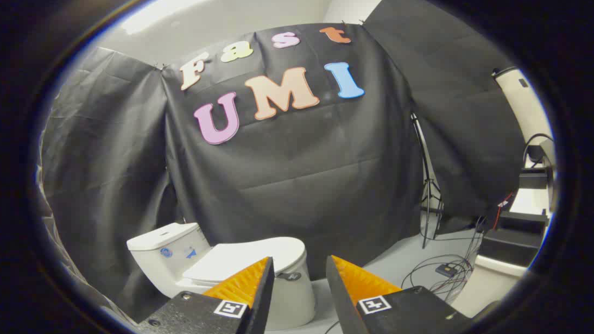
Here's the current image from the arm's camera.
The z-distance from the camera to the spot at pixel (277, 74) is 35.6in.
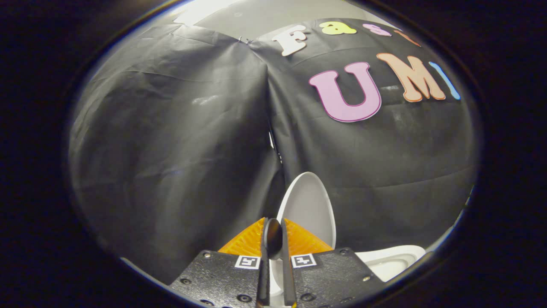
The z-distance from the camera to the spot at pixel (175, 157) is 9.8in.
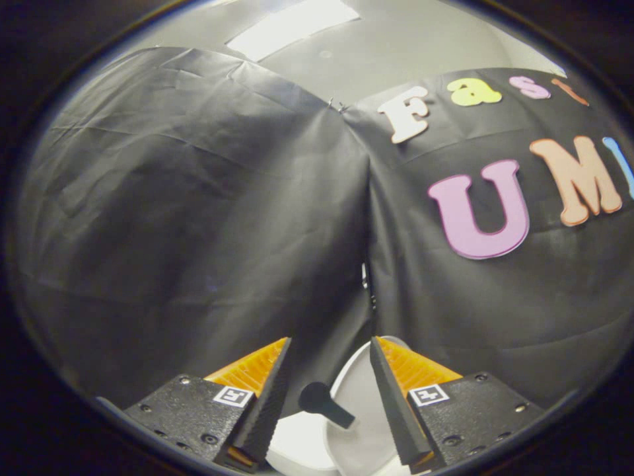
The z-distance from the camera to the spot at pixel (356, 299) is 20.7in.
